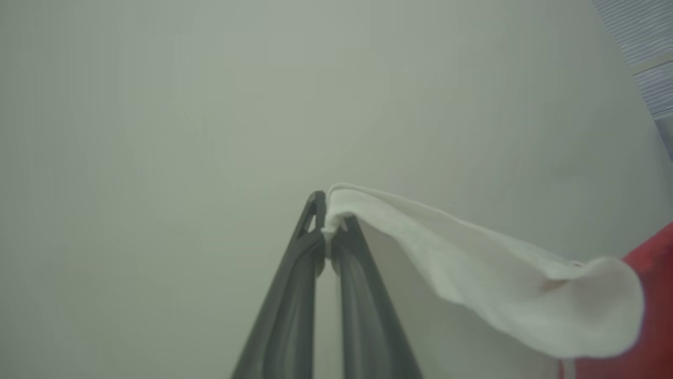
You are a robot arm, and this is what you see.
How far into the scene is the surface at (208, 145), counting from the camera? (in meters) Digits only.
0.467
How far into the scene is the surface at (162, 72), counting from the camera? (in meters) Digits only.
0.464
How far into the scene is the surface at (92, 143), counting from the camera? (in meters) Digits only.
0.444
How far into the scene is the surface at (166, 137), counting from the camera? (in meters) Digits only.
0.460
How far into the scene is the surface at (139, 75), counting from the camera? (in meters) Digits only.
0.460
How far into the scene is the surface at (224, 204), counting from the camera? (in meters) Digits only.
0.464
